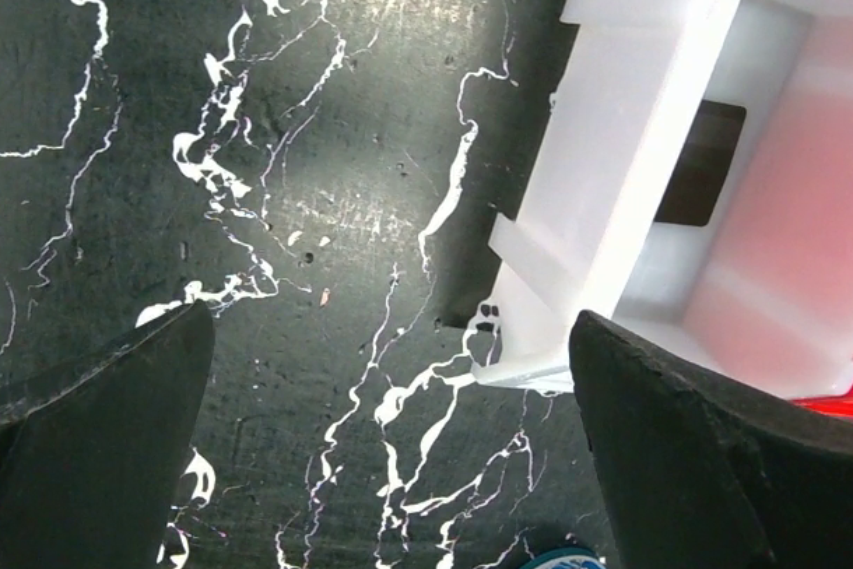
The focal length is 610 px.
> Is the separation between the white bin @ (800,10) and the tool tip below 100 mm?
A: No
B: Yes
A
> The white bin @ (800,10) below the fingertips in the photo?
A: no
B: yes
A
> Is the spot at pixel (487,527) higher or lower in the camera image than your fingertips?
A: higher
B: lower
B
